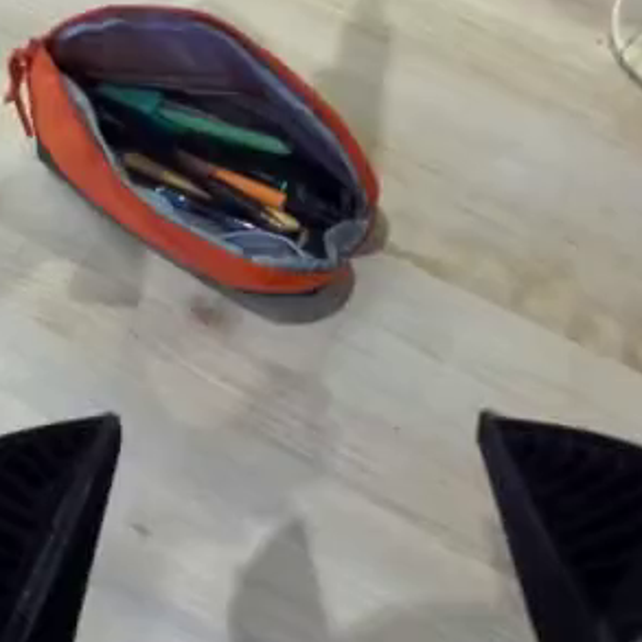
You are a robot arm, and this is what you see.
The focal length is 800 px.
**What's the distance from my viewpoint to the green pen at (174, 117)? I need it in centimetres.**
Approximately 48.0 cm

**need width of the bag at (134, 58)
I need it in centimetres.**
Approximately 12.6 cm

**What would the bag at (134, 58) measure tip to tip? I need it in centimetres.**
Approximately 20.6 cm

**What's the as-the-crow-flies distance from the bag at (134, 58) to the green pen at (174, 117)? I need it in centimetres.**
Approximately 4.1 cm

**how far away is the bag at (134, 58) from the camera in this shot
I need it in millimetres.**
Approximately 452 mm

